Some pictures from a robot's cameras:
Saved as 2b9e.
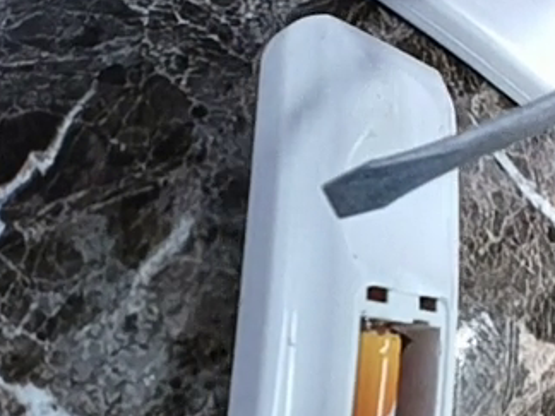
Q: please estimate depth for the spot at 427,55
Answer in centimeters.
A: 15.1 centimeters
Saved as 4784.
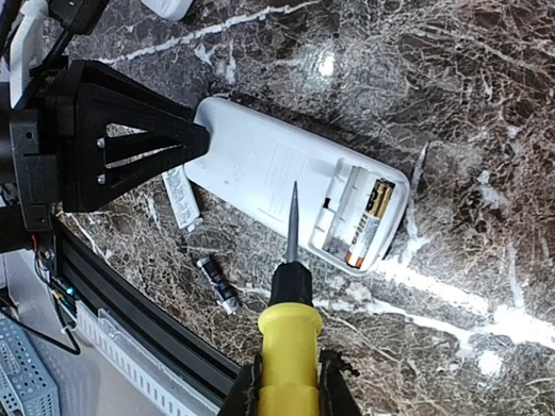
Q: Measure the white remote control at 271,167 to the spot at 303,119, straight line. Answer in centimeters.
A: 3.2 centimeters
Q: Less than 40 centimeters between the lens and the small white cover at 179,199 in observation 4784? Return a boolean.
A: true
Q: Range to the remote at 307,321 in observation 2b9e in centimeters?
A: 9.5 centimeters
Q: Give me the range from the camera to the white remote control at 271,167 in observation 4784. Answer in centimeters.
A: 18.4 centimeters
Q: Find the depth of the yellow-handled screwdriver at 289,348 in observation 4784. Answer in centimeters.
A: 9.1 centimeters
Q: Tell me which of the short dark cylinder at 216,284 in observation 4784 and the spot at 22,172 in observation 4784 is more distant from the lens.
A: the short dark cylinder at 216,284 in observation 4784
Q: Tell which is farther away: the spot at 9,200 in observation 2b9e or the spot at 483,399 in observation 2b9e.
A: the spot at 483,399 in observation 2b9e
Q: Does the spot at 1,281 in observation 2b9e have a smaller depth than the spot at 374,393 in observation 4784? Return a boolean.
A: true
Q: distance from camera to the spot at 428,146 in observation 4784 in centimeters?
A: 15.7 centimeters
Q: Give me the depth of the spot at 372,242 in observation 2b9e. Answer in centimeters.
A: 10.4 centimeters
